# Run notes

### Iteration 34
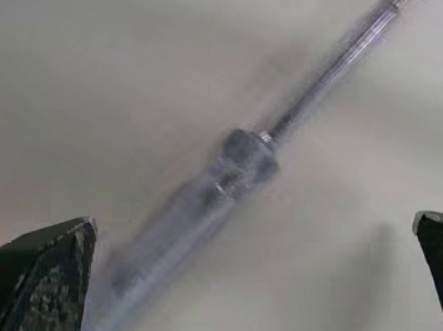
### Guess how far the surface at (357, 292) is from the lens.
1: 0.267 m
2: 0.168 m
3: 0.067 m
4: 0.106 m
4: 0.106 m


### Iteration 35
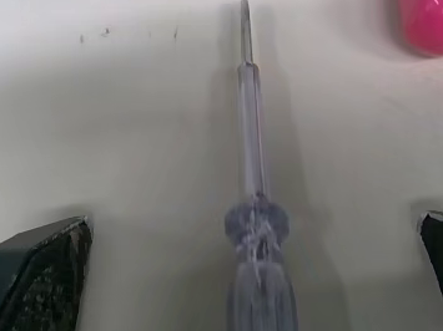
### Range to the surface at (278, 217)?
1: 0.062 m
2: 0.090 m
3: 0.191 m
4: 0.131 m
2: 0.090 m

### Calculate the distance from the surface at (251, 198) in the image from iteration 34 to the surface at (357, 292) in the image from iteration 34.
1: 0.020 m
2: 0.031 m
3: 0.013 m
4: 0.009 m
2: 0.031 m

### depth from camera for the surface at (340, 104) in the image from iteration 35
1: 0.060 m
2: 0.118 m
2: 0.118 m


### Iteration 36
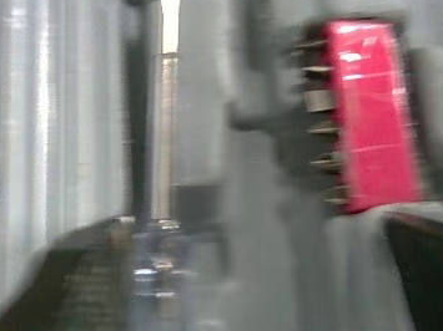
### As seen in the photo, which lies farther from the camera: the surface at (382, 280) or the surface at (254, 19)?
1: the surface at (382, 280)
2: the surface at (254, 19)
2: the surface at (254, 19)

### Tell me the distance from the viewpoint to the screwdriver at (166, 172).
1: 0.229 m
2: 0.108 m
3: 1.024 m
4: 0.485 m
2: 0.108 m

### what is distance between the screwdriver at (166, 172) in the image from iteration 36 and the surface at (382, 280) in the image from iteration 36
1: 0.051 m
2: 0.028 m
1: 0.051 m

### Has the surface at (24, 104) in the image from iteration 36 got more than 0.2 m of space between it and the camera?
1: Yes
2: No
2: No


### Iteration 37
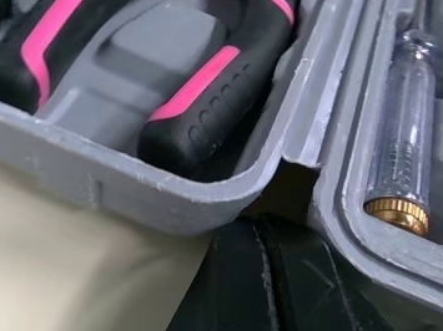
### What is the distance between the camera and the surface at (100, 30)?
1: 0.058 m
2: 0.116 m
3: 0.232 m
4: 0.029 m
2: 0.116 m

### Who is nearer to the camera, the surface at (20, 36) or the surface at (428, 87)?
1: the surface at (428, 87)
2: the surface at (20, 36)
2: the surface at (20, 36)


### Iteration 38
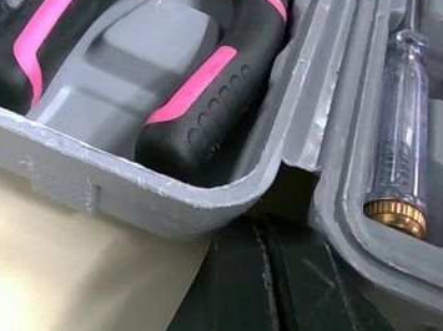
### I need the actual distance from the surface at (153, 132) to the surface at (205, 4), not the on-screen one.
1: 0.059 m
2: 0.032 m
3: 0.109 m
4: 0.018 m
1: 0.059 m

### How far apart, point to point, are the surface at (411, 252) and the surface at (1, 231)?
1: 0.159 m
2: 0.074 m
2: 0.074 m

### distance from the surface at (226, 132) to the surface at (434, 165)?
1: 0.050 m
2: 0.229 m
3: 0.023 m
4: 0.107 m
1: 0.050 m

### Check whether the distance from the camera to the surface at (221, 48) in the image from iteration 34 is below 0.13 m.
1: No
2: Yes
2: Yes

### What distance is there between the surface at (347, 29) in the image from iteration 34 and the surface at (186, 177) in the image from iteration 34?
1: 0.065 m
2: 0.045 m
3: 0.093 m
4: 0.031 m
2: 0.045 m

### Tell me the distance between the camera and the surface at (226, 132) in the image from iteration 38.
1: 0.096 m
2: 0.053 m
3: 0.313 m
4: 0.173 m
1: 0.096 m

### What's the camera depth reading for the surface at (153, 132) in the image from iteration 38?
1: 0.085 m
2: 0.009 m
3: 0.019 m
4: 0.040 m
1: 0.085 m

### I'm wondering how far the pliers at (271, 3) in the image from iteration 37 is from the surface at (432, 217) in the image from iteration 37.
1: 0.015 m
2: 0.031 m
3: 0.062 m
3: 0.062 m

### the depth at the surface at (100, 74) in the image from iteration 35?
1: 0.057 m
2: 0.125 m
2: 0.125 m

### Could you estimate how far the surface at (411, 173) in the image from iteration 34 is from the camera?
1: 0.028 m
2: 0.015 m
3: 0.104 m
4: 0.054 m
3: 0.104 m

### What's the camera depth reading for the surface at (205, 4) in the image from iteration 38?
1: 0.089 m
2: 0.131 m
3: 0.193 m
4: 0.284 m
2: 0.131 m

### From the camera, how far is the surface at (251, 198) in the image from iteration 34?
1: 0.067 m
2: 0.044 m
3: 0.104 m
3: 0.104 m

